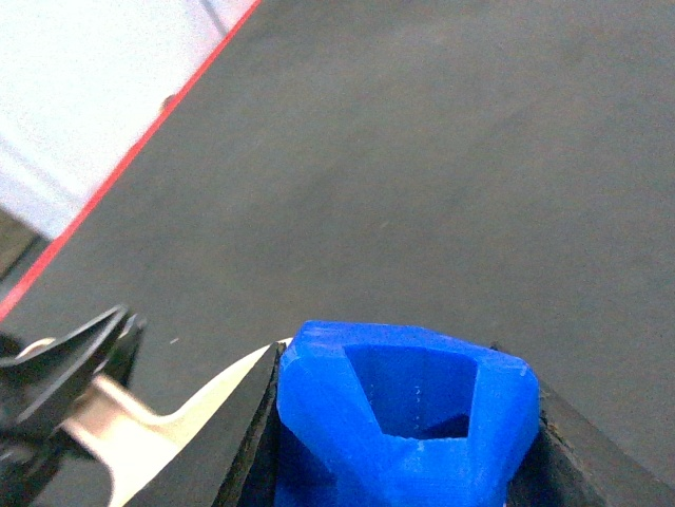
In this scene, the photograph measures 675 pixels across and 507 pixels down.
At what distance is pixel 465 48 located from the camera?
2.196 ft

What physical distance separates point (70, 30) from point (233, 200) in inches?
21.54

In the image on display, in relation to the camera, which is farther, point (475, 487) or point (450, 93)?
point (450, 93)

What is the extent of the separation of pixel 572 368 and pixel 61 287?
763mm

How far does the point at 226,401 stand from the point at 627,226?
44.2 cm

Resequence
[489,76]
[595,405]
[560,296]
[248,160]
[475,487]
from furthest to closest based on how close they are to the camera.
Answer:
[248,160] > [489,76] > [560,296] > [595,405] > [475,487]

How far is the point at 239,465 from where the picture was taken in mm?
64

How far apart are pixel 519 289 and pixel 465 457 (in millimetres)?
372

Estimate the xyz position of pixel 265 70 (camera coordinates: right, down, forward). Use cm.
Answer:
(-16.9, -41.1, 90.7)

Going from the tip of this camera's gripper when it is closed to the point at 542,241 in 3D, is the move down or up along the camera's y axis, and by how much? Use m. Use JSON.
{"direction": "up", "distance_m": 0.043}

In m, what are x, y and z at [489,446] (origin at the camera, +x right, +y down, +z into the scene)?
(0.024, 0.030, 0.069)

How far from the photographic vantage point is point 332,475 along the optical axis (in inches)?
2.70

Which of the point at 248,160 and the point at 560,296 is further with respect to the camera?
the point at 248,160

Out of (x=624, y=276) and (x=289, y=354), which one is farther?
(x=624, y=276)

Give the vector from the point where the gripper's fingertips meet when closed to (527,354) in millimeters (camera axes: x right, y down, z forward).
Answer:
(151, 58, 265)

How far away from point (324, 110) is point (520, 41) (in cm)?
31.7

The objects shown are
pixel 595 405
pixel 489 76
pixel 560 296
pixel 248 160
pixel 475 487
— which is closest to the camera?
pixel 475 487

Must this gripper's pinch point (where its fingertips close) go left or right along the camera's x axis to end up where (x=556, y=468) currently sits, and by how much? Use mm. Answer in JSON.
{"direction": "right", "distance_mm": 26}

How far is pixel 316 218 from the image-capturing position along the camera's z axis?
0.567m

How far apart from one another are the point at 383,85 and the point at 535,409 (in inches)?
27.48

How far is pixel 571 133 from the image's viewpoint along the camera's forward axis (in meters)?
0.493

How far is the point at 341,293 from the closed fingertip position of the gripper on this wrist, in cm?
37.9

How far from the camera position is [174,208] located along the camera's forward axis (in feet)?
2.345

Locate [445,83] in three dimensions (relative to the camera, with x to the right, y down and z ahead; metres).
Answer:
(0.153, -0.268, 0.636)

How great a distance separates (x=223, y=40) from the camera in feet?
3.680

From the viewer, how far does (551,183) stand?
0.464 m

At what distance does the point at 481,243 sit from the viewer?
0.452m
